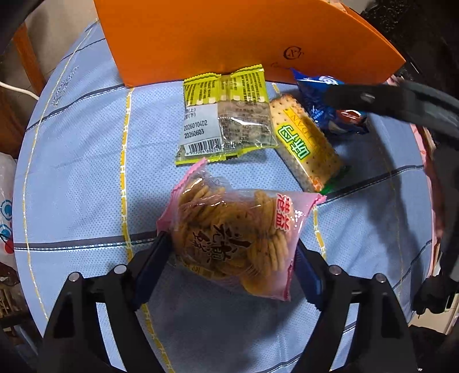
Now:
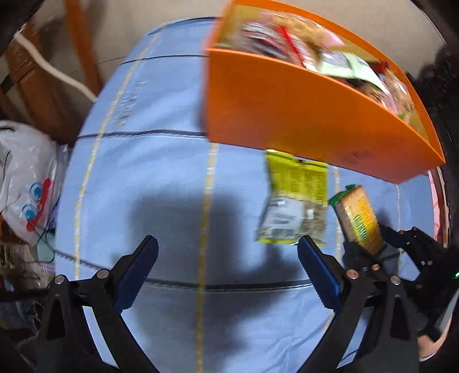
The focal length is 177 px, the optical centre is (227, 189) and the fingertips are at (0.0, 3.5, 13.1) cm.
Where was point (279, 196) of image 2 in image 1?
[186, 108]
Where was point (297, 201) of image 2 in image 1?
[207, 105]
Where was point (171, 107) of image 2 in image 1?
[97, 75]
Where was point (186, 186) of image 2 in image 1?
[106, 131]
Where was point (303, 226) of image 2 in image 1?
[226, 130]
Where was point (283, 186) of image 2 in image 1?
[191, 98]
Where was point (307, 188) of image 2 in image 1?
[224, 90]
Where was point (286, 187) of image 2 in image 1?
[195, 97]
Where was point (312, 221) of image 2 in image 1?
[237, 122]
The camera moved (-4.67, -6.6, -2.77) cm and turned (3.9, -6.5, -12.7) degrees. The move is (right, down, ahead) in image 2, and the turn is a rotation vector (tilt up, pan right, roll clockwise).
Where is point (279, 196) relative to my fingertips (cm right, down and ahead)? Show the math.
Match in image 1: (186, 108)
Lens distortion: too large to triangulate
Depth by eye ≈ 16.2 cm
Right of the camera ≈ 4.9 cm
Down from the camera ≈ 0.7 cm
Offset = (right, down, depth) - fingertips = (4.9, 0.7, 16.2) - (0.0, 3.5, 13.1) = (4.9, -2.8, 3.1) cm
Would the fingertips close on that exact spot? no
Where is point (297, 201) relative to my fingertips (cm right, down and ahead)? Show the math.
Match in image 1: (207, 105)
Lens distortion: too large to triangulate
Depth by eye ≈ 15.7 cm
Right of the camera ≈ 6.6 cm
Down from the camera ≈ 1.2 cm
Offset = (right, down, depth) - fingertips = (6.6, 1.2, 15.7) - (0.0, 3.5, 13.1) = (6.6, -2.3, 2.6) cm
Would the fingertips close on that exact spot? no
